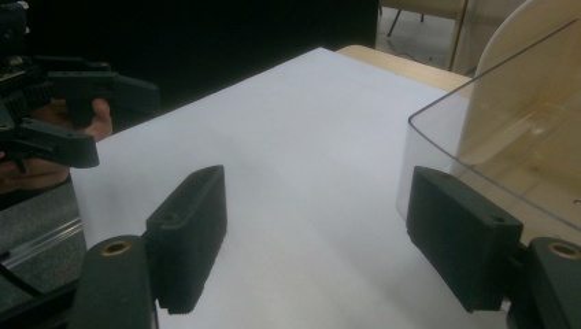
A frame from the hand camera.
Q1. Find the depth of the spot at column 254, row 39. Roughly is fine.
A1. 33 inches or so.

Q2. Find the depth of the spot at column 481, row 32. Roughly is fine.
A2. 62 inches or so.

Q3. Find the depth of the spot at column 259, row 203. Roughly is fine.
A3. 13 inches or so.

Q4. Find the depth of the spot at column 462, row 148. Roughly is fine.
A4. 7 inches or so.

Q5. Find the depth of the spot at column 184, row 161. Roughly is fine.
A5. 16 inches or so.

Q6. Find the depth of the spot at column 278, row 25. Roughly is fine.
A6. 35 inches or so.

